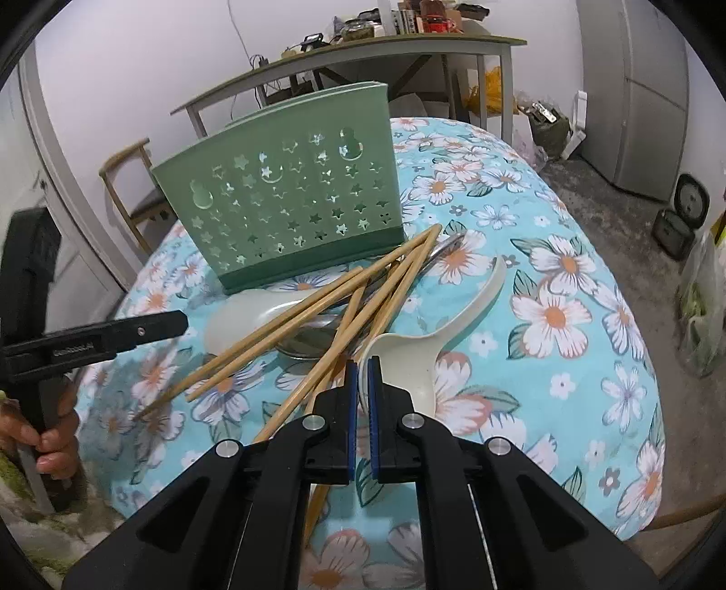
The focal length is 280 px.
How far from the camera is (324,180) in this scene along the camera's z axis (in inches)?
7.74

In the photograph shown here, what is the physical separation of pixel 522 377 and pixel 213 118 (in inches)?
82.09

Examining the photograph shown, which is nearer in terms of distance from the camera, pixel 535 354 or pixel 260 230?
pixel 535 354

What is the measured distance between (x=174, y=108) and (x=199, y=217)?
5.582 ft

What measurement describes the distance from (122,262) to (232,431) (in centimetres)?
151.4

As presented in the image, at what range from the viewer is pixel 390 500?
119mm

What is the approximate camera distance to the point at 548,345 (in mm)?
152

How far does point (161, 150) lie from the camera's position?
3.634 ft

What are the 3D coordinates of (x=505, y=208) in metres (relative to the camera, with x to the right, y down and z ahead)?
(0.150, -0.094, 0.250)

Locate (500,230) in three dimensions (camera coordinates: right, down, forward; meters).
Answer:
(0.131, -0.064, 0.232)

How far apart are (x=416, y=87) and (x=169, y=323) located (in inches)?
71.52

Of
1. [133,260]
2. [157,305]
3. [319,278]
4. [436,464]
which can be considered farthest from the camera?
[133,260]

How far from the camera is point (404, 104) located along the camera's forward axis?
1075 mm

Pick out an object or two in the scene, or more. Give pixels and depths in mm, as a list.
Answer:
- green holder [281, 213]: 210 mm
- cream spoon [422, 345]: 159 mm
- chopsticks [307, 312]: 201 mm

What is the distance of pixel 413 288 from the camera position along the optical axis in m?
0.210

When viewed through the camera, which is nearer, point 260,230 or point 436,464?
point 436,464

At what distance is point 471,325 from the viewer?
176 millimetres

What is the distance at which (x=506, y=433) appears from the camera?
126 mm
